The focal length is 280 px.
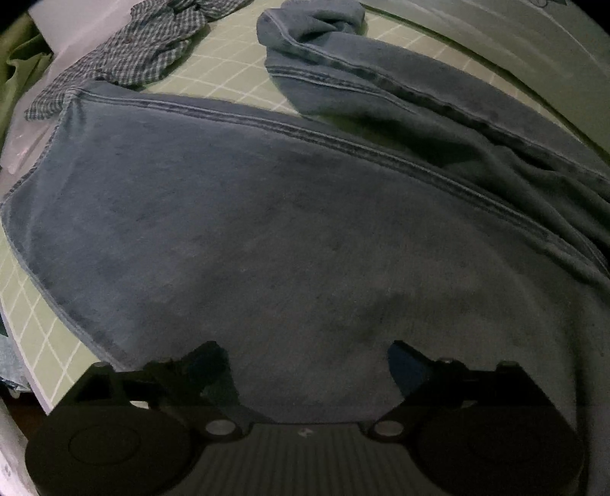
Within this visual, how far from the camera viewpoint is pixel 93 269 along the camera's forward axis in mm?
180

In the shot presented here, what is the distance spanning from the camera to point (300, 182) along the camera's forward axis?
19.6 centimetres

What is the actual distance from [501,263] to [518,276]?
0.063 ft

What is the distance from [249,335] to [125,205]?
15.2cm

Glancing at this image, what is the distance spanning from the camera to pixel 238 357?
16.0 centimetres

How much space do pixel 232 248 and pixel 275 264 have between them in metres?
0.03

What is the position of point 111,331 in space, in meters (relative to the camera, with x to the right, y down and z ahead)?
(-0.138, 0.045, 0.164)

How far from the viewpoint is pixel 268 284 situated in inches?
6.85

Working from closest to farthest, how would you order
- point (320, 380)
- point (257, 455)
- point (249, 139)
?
1. point (257, 455)
2. point (320, 380)
3. point (249, 139)

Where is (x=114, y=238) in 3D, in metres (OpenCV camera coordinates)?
(-0.153, -0.024, 0.189)

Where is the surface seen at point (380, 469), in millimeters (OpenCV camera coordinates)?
(15, 39, 44)

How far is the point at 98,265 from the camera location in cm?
18.2

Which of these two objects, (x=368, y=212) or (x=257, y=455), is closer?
(x=257, y=455)

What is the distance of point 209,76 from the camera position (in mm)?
261

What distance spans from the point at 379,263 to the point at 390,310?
31 millimetres

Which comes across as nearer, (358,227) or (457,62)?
(358,227)

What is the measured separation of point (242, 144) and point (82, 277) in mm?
172

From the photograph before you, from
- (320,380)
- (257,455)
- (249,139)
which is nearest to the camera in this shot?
(257,455)

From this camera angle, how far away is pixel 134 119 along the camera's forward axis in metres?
0.23

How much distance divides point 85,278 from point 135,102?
0.673 ft

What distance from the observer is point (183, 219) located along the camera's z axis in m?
0.19

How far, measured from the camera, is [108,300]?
172mm

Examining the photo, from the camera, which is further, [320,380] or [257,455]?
[320,380]
